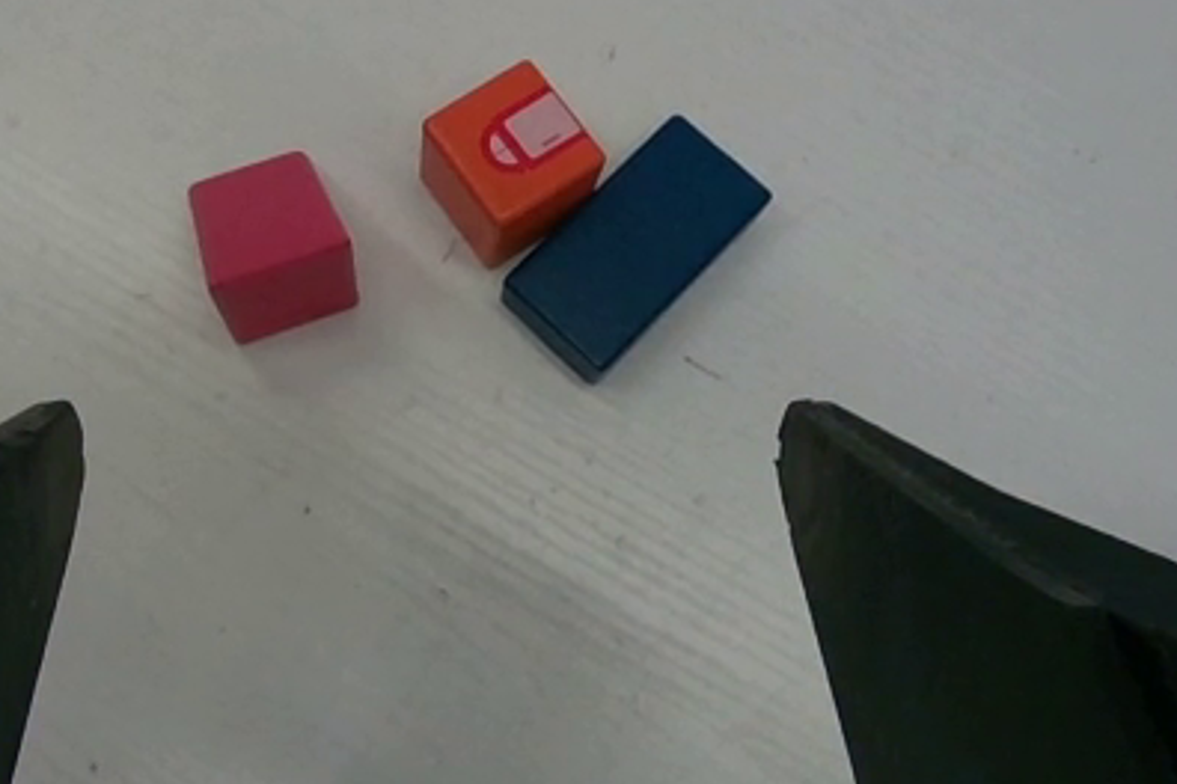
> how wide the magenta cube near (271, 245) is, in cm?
2.9 centimeters or so.
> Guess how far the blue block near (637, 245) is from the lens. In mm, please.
The camera is 258 millimeters from the blue block near (637, 245).
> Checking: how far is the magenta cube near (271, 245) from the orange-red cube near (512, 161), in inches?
They're about 2.1 inches apart.
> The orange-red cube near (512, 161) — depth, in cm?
Roughly 24.7 centimeters from the viewpoint.
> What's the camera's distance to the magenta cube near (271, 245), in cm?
23.5 centimeters or so.
